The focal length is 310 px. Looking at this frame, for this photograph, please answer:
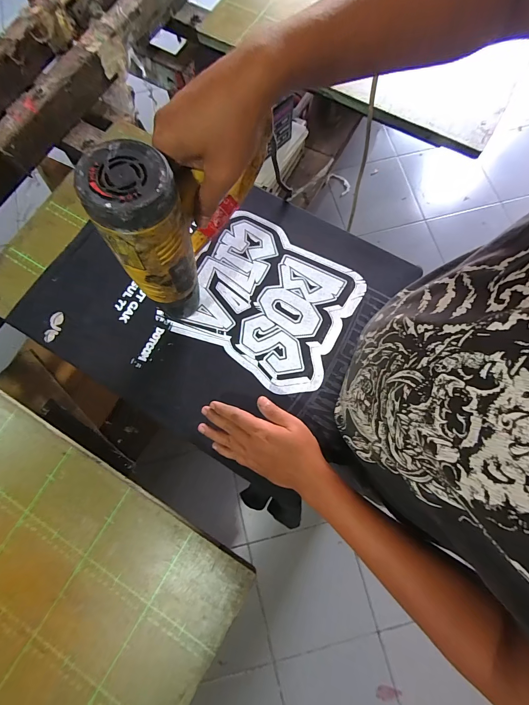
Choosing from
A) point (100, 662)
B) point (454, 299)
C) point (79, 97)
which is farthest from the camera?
point (79, 97)

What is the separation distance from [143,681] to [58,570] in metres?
0.166

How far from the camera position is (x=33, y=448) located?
1.403 ft

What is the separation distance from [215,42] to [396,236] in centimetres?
116.2

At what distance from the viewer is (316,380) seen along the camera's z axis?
441mm

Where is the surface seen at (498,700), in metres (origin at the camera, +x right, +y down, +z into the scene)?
(0.190, 0.284, 0.248)

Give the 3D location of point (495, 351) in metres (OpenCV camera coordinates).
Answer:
(0.150, -0.001, 0.201)

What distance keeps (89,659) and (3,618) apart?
12.0cm

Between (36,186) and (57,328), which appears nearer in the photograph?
(57,328)

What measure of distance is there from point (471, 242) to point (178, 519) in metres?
1.727

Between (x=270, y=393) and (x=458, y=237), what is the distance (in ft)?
5.030

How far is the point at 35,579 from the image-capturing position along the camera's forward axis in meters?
0.389

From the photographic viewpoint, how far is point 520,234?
0.237 meters

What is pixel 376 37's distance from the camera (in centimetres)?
24.3

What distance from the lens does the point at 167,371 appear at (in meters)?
0.451

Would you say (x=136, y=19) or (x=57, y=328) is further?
(x=136, y=19)

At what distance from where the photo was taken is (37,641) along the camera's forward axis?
373 millimetres

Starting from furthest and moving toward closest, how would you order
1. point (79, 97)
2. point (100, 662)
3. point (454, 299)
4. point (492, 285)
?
point (79, 97), point (100, 662), point (454, 299), point (492, 285)

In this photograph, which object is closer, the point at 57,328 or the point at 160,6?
the point at 57,328

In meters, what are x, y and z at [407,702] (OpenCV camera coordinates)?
(0.499, 1.224, 1.062)

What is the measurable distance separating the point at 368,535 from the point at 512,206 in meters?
1.876

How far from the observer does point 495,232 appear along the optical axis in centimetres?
150.3

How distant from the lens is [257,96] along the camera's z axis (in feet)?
0.763
